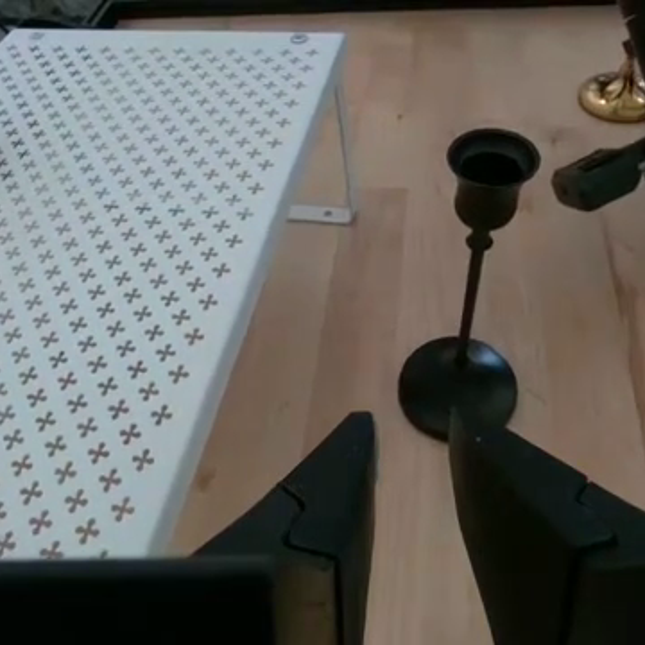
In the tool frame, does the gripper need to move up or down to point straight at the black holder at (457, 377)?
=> down
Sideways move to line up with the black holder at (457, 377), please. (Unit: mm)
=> right 50
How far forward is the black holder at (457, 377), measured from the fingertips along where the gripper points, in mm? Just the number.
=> 209
